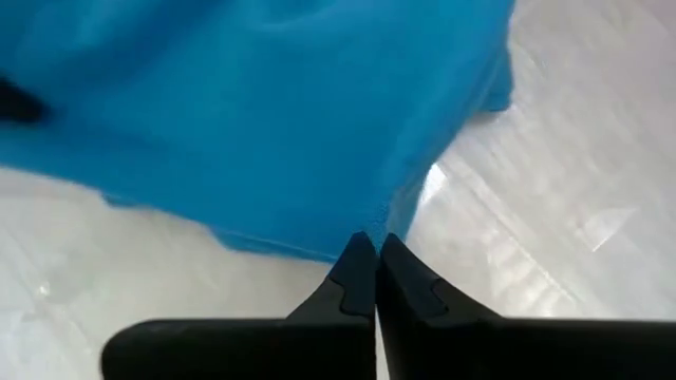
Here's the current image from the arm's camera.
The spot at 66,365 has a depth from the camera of nineteen centimetres.
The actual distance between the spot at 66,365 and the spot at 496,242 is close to twenty-four centimetres.
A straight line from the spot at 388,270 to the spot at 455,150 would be eleven centimetres long.
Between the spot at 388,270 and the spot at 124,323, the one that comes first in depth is the spot at 388,270.
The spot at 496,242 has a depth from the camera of seventeen centimetres.
